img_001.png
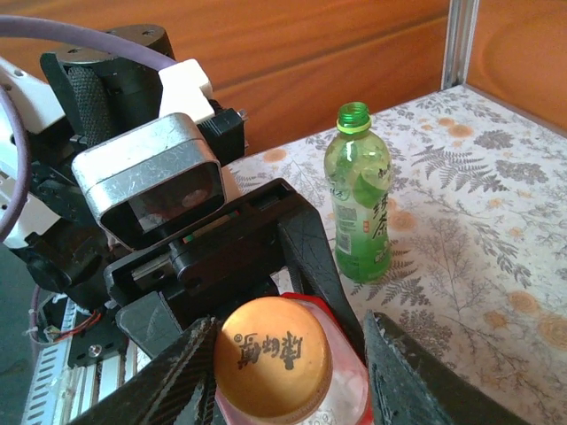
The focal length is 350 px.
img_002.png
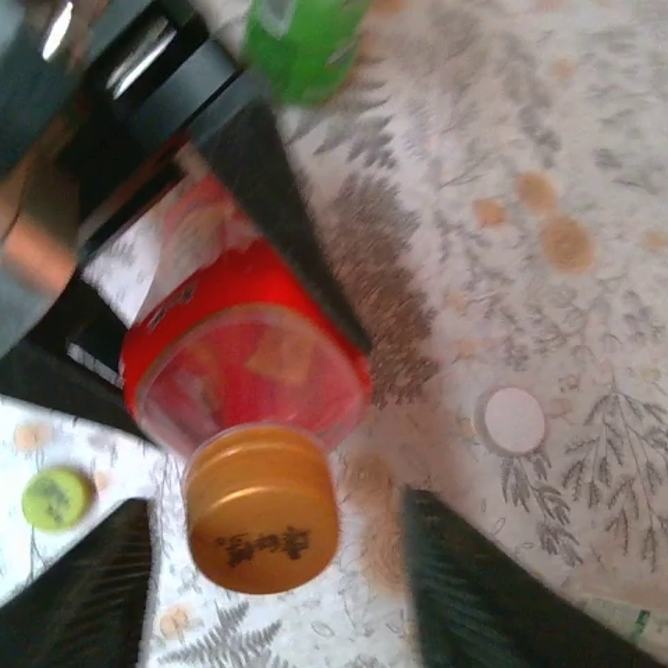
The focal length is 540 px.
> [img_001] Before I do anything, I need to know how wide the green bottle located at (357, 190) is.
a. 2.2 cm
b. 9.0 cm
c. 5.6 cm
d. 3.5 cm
c
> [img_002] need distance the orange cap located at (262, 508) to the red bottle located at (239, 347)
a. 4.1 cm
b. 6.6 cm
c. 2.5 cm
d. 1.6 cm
a
